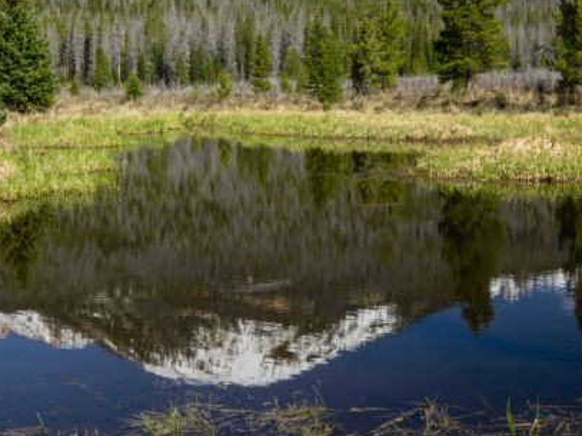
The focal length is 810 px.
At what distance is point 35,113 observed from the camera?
177 feet

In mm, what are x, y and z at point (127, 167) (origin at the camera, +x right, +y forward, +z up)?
(-6454, 31606, 1973)

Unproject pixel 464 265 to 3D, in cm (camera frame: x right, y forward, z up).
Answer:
(307, 1483, -84)

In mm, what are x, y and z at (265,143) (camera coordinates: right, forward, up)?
(-1463, 44472, 4081)

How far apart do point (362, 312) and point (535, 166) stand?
15.0 m

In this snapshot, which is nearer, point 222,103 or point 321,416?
point 321,416

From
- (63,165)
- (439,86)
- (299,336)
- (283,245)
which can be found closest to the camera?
(299,336)

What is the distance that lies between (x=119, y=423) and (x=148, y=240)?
33.2 feet

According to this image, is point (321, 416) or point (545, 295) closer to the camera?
point (321, 416)

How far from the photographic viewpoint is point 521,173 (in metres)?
25.1

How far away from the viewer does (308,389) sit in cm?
842

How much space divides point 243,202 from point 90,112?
1764 inches

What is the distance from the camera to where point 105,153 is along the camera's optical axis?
33527 mm

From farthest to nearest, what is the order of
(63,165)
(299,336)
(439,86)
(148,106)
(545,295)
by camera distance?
(148,106), (439,86), (63,165), (545,295), (299,336)

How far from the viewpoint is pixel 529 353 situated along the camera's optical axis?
388 inches

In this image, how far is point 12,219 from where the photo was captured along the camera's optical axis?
63.1 ft

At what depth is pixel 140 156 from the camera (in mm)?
37252

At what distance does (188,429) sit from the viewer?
7272mm

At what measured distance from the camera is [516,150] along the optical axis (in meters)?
26.5

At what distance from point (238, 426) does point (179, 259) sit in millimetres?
8611

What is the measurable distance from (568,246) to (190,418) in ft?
35.5

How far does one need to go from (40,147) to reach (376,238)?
21.7 meters

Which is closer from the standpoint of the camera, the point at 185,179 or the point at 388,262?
the point at 388,262
